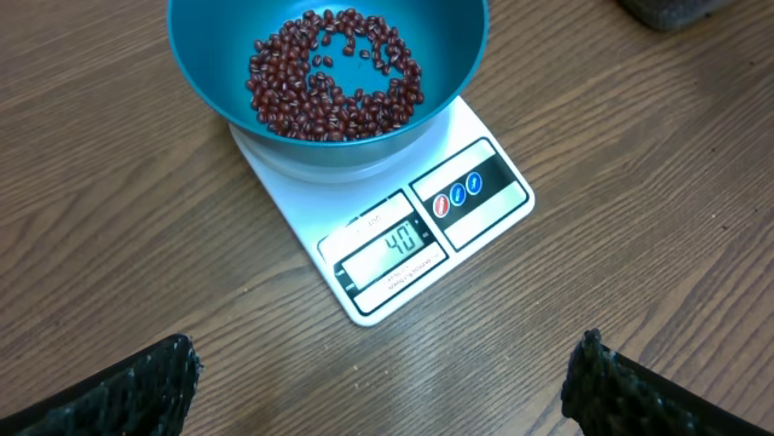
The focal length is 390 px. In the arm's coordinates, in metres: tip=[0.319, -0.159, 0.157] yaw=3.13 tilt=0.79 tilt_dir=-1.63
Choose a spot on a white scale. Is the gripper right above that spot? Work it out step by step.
White scale: at (391, 218)
Spot straight below the gripper: (372, 356)
Error right in the picture ≈ 0.010 m
Error up in the picture ≈ 0.085 m
Picture right, in the arm's axes = (cos(yaw), sin(yaw)) = (cos(3.13), sin(3.13)) = (-1.000, 0.012)
Picture up, in the arm's axes = (-sin(yaw), cos(yaw)) = (-0.012, -1.000)
Move = error right × picture right + error up × picture up = 0.010 × (-1.000, 0.012) + 0.085 × (-0.012, -1.000) = (-0.011, -0.085) m
New position = tip + move = (0.319, -0.159) + (-0.011, -0.085) = (0.308, -0.244) m
Distance to move = √((-0.011)² + (-0.085)²) = 0.086 m
Lined up (within 0.02 m)? 0.086 ≥ 0.02, so no
